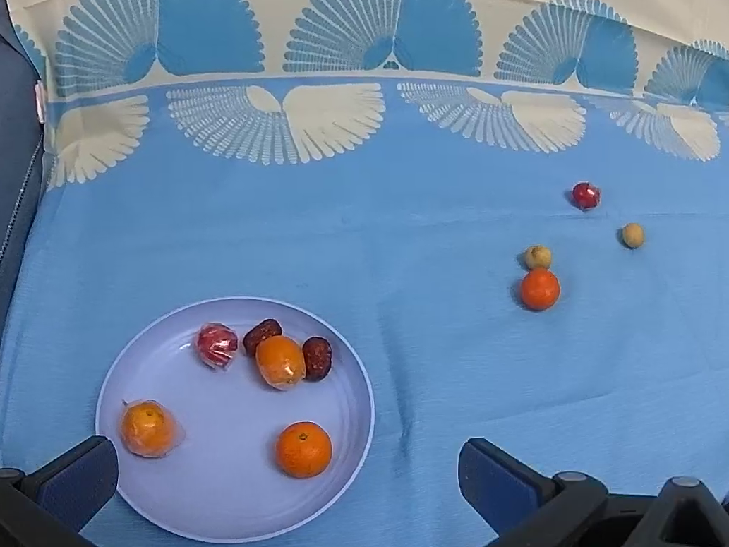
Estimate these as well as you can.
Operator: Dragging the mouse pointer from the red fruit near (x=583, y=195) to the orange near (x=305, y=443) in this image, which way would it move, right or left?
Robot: Left
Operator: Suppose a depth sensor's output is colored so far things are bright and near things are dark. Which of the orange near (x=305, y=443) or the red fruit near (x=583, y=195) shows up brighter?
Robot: The red fruit
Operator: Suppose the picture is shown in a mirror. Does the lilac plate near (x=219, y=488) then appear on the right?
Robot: Yes
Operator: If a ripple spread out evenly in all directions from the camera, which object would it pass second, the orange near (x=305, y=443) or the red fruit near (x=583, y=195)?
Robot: The red fruit
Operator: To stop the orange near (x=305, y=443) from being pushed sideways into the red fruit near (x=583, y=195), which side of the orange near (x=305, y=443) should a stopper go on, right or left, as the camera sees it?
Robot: Right
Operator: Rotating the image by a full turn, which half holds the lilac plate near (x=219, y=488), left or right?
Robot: Left
